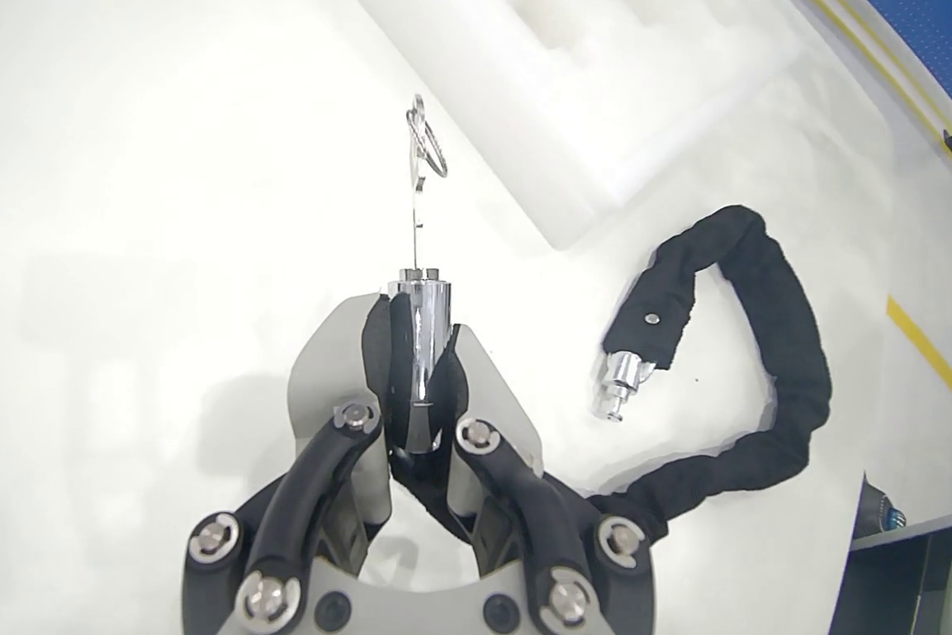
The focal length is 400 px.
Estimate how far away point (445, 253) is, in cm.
19.3
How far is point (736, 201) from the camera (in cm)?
27.8
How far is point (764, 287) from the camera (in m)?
0.246
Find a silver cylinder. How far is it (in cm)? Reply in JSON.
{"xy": [419, 295], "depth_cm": 11.1}
